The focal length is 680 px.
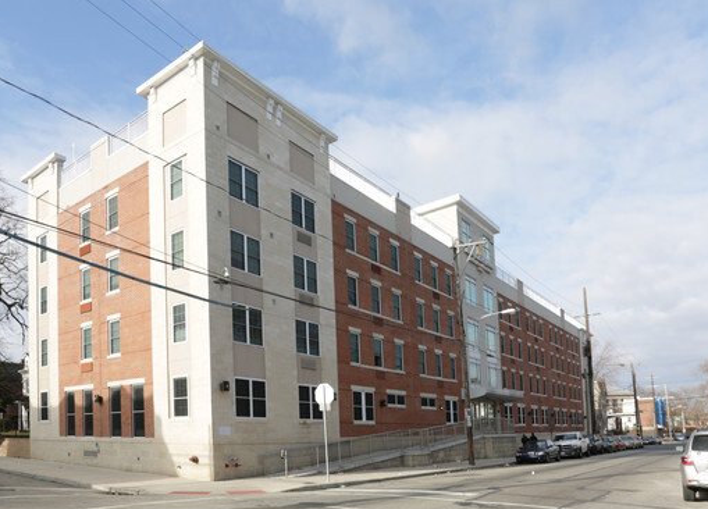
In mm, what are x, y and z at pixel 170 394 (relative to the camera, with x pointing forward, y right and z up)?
(25824, -7047, -5360)

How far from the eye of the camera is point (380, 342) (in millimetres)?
36951

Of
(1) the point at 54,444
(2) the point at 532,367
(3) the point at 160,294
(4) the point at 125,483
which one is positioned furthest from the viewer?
(2) the point at 532,367

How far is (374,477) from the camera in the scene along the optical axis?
23984mm

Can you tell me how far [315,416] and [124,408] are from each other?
8168 mm

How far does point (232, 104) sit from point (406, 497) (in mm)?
17665

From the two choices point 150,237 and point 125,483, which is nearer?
point 125,483

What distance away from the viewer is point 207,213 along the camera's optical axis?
84.1ft

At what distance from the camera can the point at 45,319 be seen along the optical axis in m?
35.1

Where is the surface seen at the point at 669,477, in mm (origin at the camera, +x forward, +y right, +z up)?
(23258, 10627, -7527)

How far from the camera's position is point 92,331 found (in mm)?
31176

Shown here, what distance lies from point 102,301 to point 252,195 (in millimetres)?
8817

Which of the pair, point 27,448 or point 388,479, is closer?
point 388,479

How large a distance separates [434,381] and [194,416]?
67.9ft

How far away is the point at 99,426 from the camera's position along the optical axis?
2963cm

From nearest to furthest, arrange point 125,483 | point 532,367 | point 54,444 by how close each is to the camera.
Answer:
point 125,483 < point 54,444 < point 532,367

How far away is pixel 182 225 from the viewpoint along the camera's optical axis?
26592mm

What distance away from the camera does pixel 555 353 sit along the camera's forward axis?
2897 inches

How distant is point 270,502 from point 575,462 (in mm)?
24895

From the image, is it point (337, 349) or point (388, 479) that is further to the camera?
point (337, 349)

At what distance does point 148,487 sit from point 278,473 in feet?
20.3

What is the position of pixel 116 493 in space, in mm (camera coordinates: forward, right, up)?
(20256, -7203, -7221)

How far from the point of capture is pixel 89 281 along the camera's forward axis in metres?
31.9
